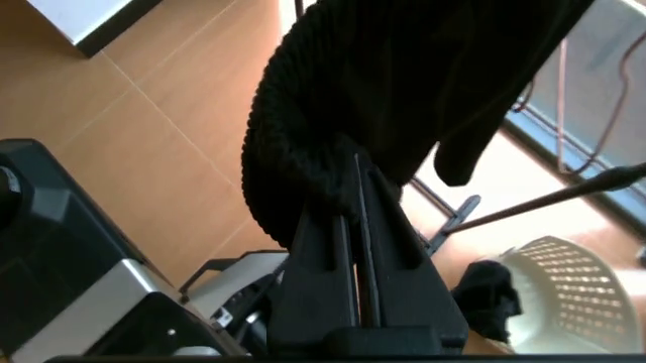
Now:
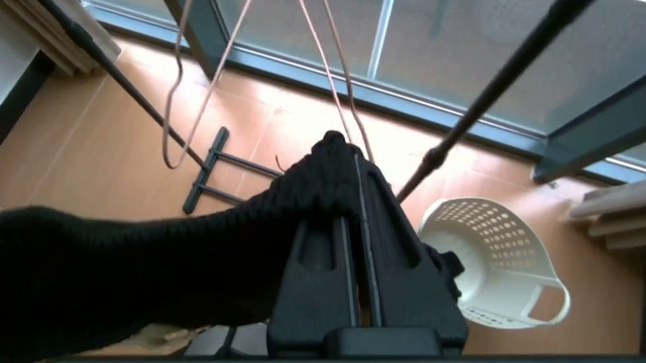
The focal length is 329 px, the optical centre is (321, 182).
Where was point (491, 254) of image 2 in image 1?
[559, 311]
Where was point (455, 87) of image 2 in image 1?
[601, 127]
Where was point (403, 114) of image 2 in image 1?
[524, 134]
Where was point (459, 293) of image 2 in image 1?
[508, 334]
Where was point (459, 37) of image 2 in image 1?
out of view
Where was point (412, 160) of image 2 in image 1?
[512, 184]
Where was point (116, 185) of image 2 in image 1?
[223, 92]
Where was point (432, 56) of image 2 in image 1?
[595, 84]
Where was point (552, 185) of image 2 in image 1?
out of view
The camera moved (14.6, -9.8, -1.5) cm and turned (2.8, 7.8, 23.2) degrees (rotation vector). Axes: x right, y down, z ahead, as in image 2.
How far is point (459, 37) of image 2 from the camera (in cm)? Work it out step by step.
Match in image 1: out of view, so can't triangulate
Depth by eye ≈ 104.1 cm
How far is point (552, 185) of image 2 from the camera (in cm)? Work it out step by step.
Match in image 1: out of view, so can't triangulate
Depth by eye ≈ 136.2 cm
